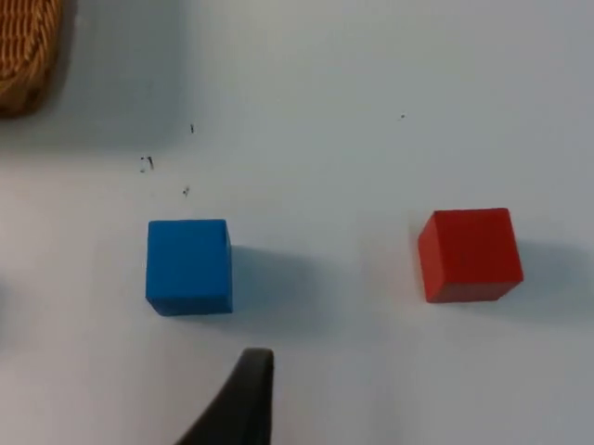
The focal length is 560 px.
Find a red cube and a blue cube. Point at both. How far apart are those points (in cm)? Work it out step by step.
Red cube: pixel (469, 254), depth: about 34.8 cm
Blue cube: pixel (188, 265), depth: about 34.5 cm
Difference in the image plane: about 17.2 cm
Depth difference = 34.8 - 34.5 = 0.3 cm
Distance = sqrt(difference in the image plane^2 + depth difference^2) = sqrt(17.2^2 + 0.3^2) = 17.2 cm
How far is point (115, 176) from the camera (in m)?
0.422
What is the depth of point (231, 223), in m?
0.409
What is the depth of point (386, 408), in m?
0.361
